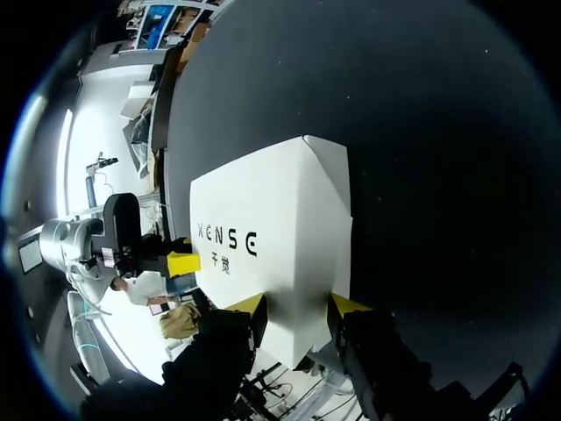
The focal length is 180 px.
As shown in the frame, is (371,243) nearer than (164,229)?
Yes

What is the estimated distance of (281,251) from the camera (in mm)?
97

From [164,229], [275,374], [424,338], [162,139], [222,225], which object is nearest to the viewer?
[424,338]

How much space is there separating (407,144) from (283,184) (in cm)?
7.6

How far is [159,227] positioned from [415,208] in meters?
1.485

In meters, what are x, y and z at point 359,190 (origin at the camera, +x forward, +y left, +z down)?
(0.112, -0.043, -0.021)

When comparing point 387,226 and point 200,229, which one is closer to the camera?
point 387,226

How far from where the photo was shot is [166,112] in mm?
1294

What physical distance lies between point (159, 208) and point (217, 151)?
123.9 cm

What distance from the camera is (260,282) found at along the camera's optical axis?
0.112m

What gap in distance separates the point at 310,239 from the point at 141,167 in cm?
317.2

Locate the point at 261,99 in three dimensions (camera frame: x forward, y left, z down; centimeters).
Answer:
(16.0, 3.4, -13.1)

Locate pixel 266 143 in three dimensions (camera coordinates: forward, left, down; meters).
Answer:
(0.165, 0.026, -0.078)

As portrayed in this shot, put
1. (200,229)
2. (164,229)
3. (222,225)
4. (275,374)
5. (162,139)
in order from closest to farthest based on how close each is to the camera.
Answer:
(222,225)
(200,229)
(164,229)
(162,139)
(275,374)

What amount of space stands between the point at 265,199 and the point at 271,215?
0.011 meters

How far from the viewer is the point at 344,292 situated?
0.121 m

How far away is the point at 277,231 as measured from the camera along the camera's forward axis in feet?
0.323

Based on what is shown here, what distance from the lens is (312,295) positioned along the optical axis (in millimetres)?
98

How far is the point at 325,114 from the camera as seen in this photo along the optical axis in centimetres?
11.7

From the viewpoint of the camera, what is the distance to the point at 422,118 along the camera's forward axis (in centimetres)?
7.4

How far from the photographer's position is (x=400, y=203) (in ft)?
0.313

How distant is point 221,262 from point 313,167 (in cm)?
11.5

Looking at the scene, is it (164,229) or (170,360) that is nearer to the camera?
(164,229)
